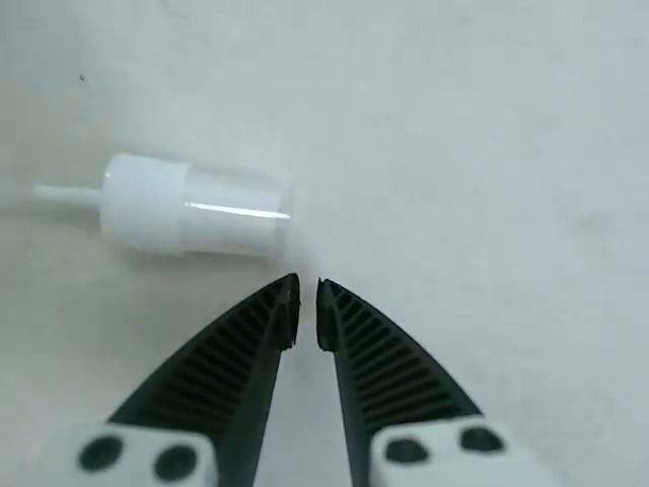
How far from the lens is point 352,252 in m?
0.157

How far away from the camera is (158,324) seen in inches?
6.17

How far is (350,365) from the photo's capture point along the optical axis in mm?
100

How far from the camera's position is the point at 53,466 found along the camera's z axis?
0.229 feet

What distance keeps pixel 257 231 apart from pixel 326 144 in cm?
3.5

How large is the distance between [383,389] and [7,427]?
0.149 metres

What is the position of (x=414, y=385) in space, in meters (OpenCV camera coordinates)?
(0.017, 0.029, 0.095)

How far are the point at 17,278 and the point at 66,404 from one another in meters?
0.048

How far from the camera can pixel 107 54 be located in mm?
133

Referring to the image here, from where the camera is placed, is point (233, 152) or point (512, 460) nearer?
point (512, 460)

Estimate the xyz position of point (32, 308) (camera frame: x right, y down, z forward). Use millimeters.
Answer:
(-100, 22, 153)

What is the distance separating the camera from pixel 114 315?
0.508 feet

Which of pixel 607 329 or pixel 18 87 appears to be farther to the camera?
pixel 607 329

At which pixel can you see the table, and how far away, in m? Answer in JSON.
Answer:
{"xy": [488, 121], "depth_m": 0.146}

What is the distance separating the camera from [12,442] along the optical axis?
166 millimetres

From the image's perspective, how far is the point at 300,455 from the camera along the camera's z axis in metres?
0.181

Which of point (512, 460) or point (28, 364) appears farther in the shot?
point (28, 364)

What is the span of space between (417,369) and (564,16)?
118 mm
